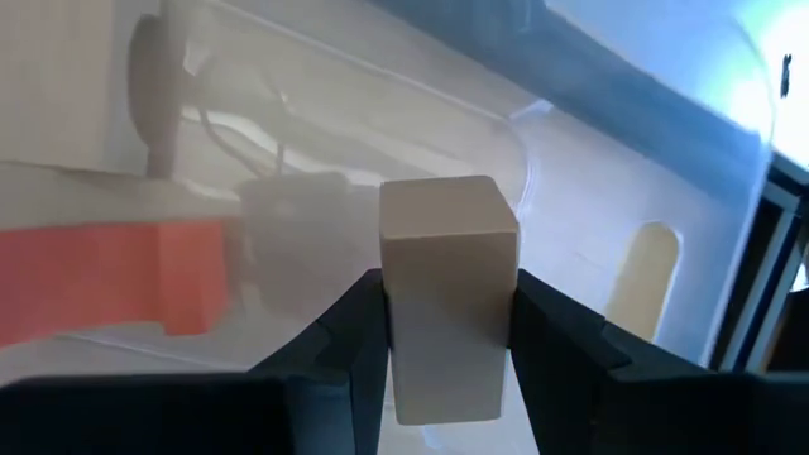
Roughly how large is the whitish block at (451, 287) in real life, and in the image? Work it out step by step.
Actual size ≈ 6.5 cm
Edges: (446, 178), (459, 422)
Size in the image = √((459 − 446)² + (422 − 178)²) = 244 px
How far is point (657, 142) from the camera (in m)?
0.168
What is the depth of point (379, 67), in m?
0.148
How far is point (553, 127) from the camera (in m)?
0.164
